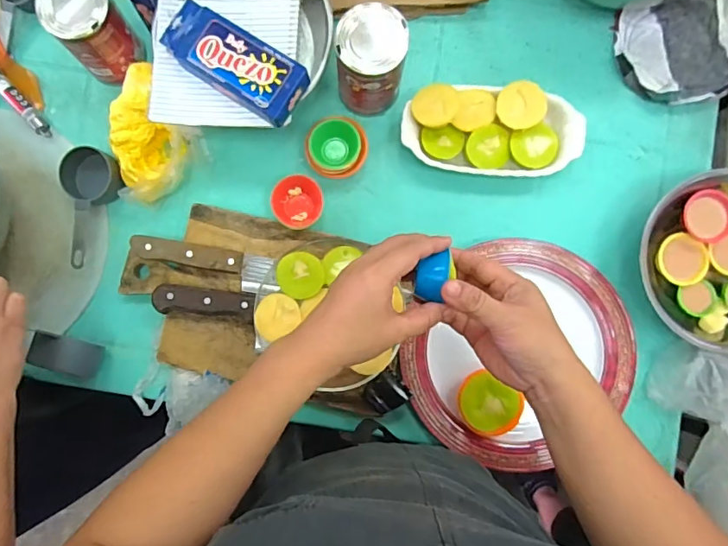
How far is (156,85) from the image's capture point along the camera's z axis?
0.50 meters

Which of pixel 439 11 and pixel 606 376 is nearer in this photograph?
pixel 606 376

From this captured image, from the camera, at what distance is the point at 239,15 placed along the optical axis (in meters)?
0.51

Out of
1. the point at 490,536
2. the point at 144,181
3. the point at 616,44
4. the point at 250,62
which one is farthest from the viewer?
the point at 616,44

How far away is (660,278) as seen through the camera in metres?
0.57

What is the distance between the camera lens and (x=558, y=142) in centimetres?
56.6

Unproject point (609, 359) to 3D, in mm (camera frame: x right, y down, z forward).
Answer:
(267, 97, 546)

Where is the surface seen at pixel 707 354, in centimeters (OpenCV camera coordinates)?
(35.1, 8.5, 51.9)

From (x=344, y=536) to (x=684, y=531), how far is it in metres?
0.23

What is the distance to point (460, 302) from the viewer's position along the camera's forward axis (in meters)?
0.37

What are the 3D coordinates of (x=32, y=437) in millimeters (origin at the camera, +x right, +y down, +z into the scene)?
(-385, 190, 522)

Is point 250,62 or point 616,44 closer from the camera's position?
point 250,62

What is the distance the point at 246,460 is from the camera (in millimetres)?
340

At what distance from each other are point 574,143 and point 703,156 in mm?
162

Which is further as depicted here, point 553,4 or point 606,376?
point 553,4

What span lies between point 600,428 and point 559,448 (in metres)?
0.04

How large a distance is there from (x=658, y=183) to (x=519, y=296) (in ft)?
1.04

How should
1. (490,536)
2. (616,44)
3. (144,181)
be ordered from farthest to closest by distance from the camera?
1. (616,44)
2. (144,181)
3. (490,536)

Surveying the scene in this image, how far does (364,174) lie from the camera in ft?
1.92

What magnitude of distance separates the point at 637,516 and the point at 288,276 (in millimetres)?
357

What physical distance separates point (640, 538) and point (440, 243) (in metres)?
0.24

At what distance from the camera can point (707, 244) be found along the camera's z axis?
561 millimetres

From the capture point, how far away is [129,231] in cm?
56.7
